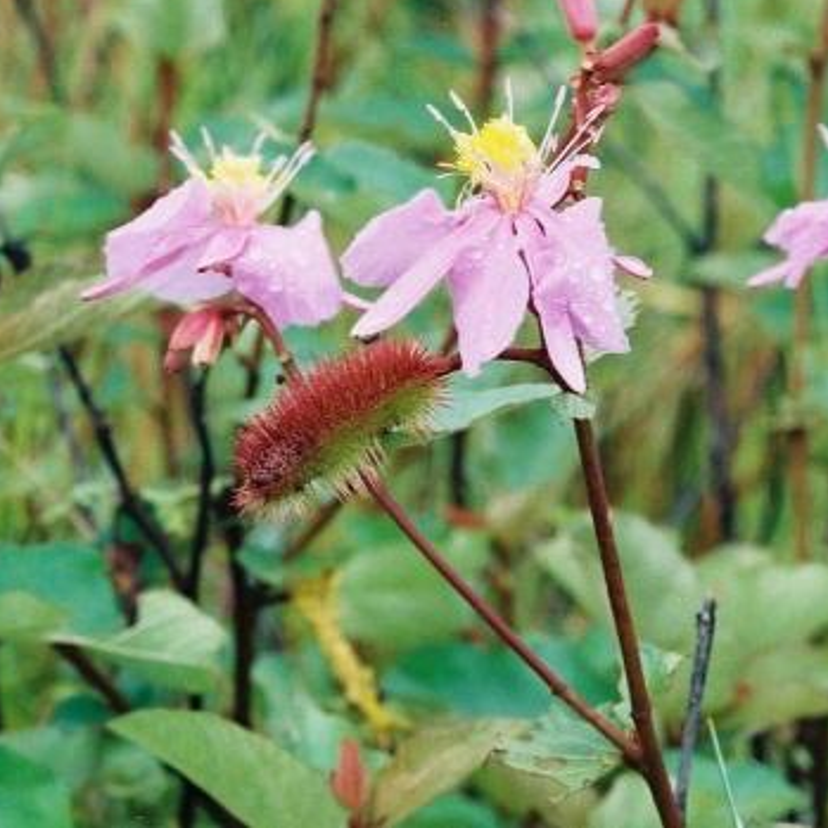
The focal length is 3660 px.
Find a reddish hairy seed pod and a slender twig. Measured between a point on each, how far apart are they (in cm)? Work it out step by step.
Reddish hairy seed pod: pixel (335, 425), depth ≈ 73.0 cm
Slender twig: pixel (501, 622), depth ≈ 79.6 cm
Difference in the image plane ≈ 5.8 cm
Depth difference = 79.6 - 73.0 = 6.6 cm
Total distance = √(difference in the image plane² + depth difference²) = √(5.8² + 6.6²) = 8.8 cm
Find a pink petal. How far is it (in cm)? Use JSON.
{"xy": [489, 295], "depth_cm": 74.3}
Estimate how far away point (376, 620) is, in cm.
104.9
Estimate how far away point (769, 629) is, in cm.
102.2
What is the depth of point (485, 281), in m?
0.75
